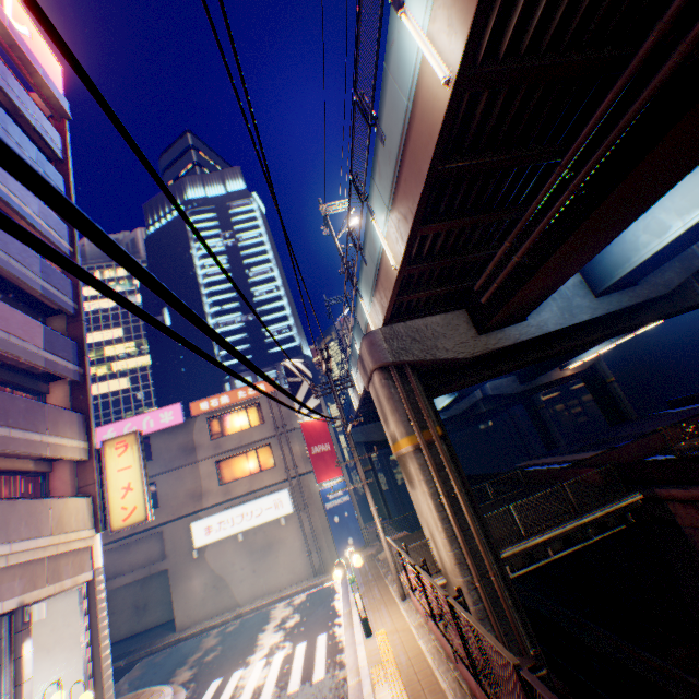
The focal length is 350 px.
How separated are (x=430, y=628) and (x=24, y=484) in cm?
1402

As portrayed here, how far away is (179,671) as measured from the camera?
1402 cm

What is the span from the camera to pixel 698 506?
1232 cm

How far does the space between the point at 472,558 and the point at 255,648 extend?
933 centimetres

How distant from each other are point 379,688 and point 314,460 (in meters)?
16.3

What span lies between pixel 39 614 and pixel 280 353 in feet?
154

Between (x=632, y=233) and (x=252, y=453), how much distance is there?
23.1 meters

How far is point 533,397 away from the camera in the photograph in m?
56.2

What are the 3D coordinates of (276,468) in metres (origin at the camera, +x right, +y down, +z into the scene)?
(-4.78, 7.80, 23.00)

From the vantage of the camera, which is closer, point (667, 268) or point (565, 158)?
point (565, 158)

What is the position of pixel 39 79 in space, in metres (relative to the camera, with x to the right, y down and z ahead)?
(-15.70, -13.70, 17.72)

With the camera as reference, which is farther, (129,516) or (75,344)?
(75,344)

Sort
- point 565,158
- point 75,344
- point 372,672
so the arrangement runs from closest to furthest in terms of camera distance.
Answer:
point 565,158
point 372,672
point 75,344

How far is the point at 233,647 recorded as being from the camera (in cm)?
1452

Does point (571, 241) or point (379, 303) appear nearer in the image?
point (571, 241)

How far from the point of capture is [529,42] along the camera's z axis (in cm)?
543

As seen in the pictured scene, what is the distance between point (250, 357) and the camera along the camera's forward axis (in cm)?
5509

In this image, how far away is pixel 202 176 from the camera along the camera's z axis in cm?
6812

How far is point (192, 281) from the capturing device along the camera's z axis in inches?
2347

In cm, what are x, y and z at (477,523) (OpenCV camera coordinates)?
(435, 590, 1184)

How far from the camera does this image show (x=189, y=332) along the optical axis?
56.2 meters

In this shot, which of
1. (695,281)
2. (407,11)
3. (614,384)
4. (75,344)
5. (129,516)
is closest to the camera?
(407,11)

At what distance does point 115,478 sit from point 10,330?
6.13 meters
